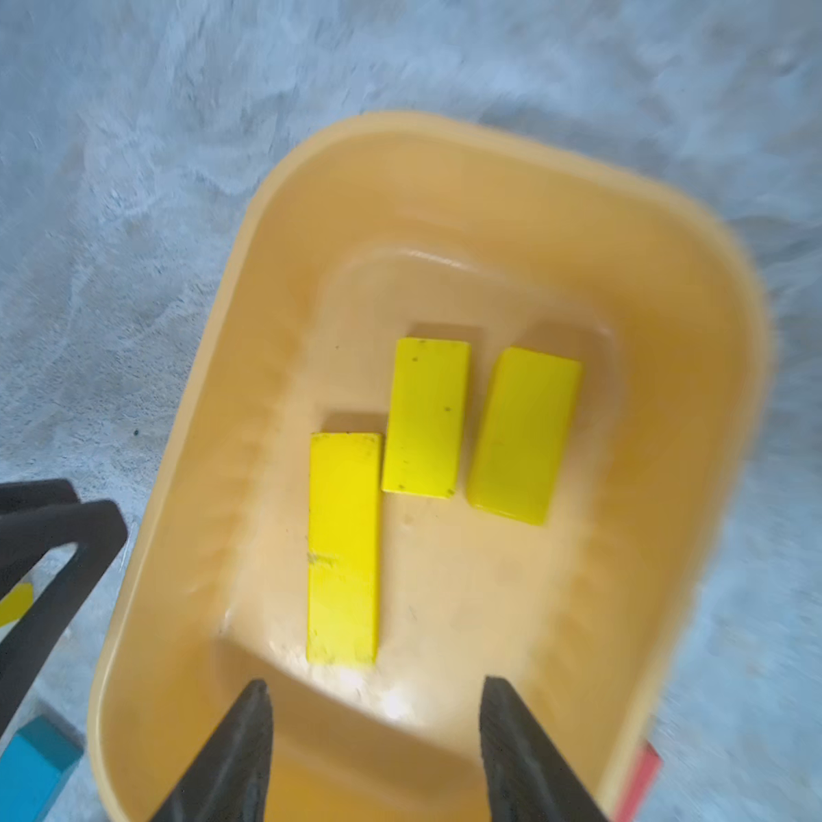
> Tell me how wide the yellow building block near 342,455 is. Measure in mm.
~30 mm
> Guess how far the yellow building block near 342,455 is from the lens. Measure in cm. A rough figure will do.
~19 cm
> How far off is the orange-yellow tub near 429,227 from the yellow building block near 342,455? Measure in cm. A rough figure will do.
~9 cm
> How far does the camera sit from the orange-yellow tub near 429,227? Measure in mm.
~187 mm
